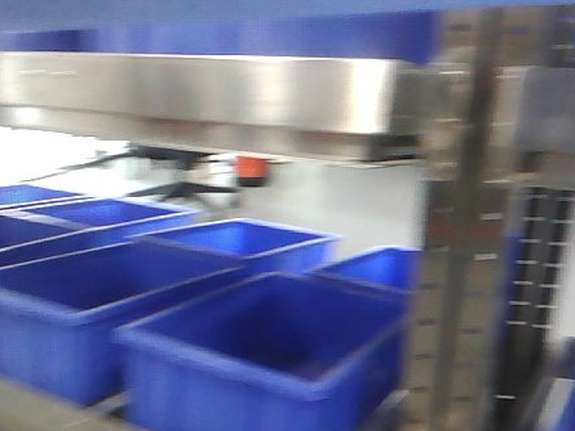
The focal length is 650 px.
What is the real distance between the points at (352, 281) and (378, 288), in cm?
6.3
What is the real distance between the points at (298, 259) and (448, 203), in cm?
80.7
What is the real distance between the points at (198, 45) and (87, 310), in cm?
50.4
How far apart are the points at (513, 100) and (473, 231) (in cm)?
15.1
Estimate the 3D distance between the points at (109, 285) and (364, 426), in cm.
76.6
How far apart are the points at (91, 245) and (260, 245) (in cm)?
54.2
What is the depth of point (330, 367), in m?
1.332
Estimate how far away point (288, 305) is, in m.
1.373
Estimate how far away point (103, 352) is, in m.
1.106
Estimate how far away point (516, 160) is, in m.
0.728
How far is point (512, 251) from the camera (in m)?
0.762
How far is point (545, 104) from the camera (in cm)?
57.4
